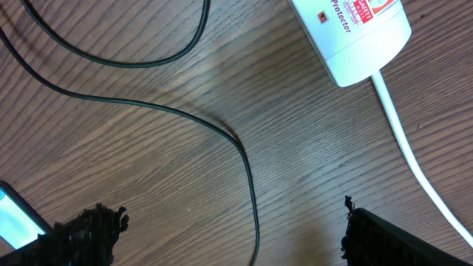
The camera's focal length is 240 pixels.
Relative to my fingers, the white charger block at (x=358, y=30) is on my right.
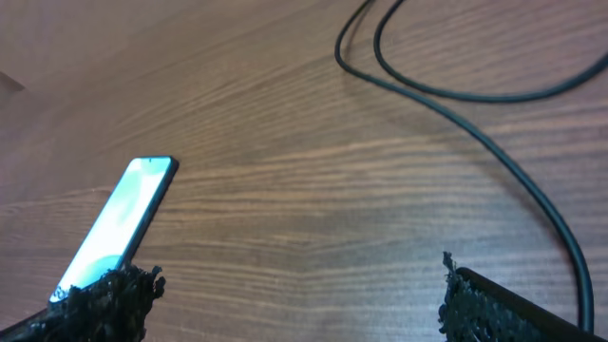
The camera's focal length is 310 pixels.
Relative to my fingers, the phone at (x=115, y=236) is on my left.
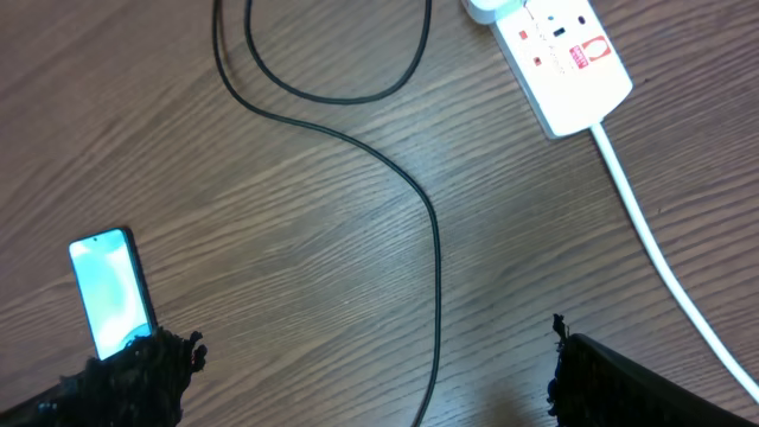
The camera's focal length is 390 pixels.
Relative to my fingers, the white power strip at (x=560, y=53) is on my right.
